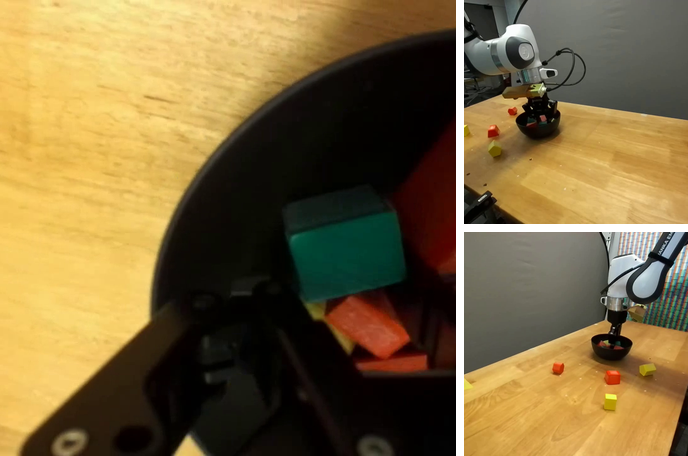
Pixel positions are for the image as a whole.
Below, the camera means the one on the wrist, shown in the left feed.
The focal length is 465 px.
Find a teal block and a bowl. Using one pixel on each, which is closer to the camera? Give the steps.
Teal block: pixel (347, 247), depth ~ 14.3 cm
Bowl: pixel (325, 147), depth ~ 16.6 cm
Depths: 14.3 < 16.6
Answer: teal block
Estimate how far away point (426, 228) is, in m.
0.149
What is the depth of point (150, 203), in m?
0.195
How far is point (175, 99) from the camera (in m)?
0.178
